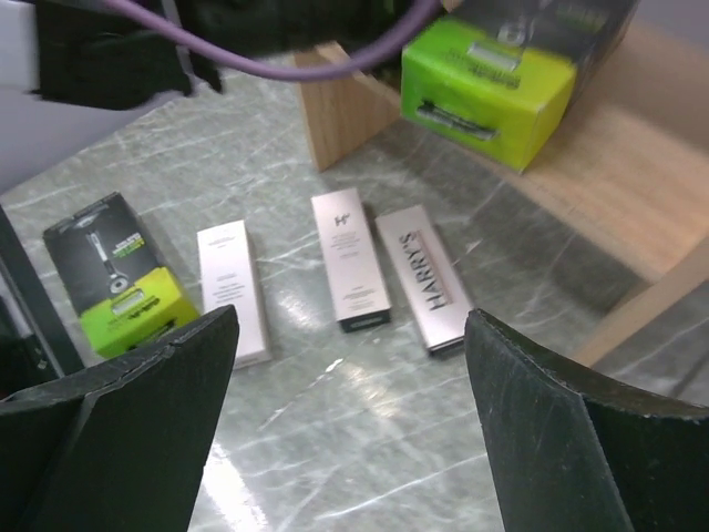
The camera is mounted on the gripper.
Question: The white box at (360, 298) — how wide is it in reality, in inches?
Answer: 2.1 inches

